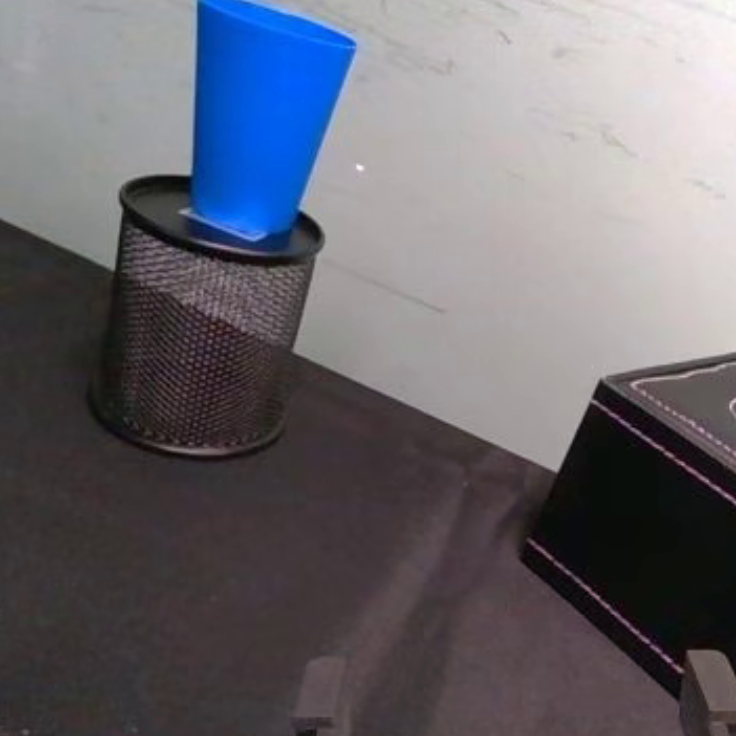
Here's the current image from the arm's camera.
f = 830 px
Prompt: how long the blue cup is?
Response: 9.4 cm.

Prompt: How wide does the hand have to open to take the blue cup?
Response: 5.0 cm.

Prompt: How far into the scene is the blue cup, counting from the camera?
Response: 30.6 cm.

